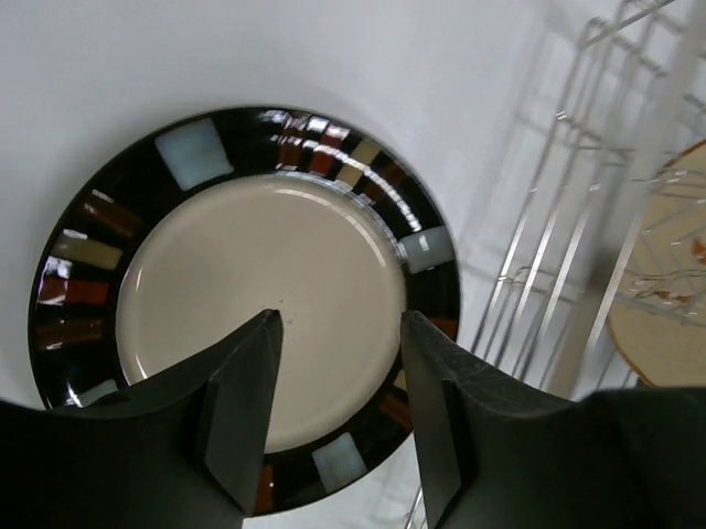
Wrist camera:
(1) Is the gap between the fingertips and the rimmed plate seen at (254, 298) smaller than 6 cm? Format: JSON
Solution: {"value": false}
